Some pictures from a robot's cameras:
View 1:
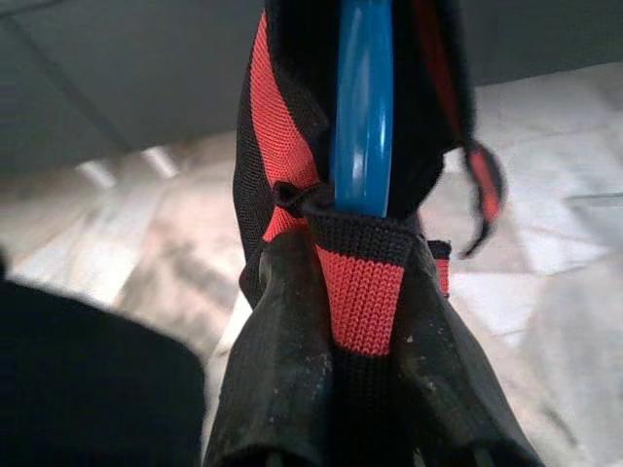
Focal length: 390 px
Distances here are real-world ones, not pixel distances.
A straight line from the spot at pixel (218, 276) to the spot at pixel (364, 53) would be 863 mm long.
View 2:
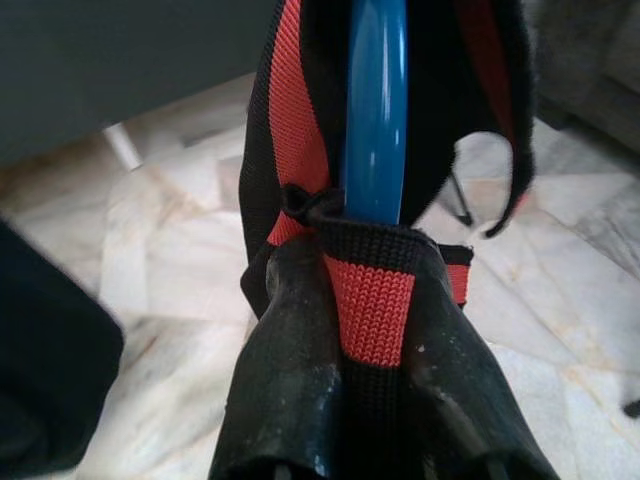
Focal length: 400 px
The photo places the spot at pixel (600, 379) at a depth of 743 mm.
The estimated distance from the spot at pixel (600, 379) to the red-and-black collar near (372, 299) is 893 mm.
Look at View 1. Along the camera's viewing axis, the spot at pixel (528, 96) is 929 mm out.
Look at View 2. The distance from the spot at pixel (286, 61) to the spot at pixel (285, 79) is 4 mm.
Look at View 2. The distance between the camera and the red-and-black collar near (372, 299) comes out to 58 mm.
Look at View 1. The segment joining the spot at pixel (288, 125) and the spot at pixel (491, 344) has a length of 743 mm.
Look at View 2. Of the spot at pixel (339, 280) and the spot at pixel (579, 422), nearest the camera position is the spot at pixel (339, 280).
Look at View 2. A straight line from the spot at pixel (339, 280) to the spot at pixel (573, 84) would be 1215 mm long.
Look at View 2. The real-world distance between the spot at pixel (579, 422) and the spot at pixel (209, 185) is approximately 961 mm.
